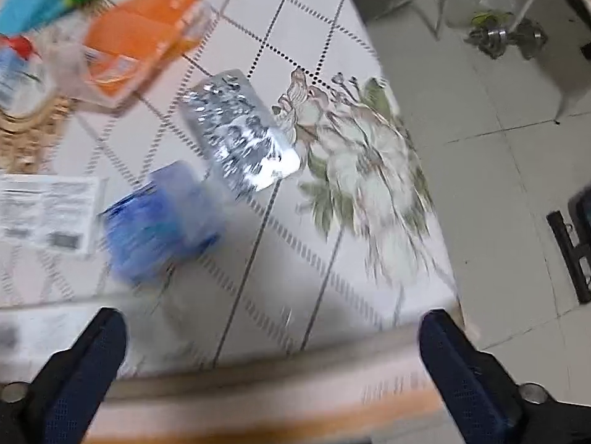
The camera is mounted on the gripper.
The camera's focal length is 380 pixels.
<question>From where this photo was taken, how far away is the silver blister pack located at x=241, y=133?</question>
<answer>roughly 30.5 centimetres</answer>
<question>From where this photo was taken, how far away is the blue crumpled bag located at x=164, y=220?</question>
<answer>roughly 28.2 centimetres</answer>
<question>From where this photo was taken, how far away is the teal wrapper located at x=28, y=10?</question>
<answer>roughly 37.8 centimetres</answer>
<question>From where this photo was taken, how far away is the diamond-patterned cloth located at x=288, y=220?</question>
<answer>roughly 28.3 centimetres</answer>
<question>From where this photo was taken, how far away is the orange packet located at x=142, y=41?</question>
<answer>roughly 30.3 centimetres</answer>
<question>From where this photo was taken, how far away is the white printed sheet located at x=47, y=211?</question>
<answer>roughly 31.4 centimetres</answer>
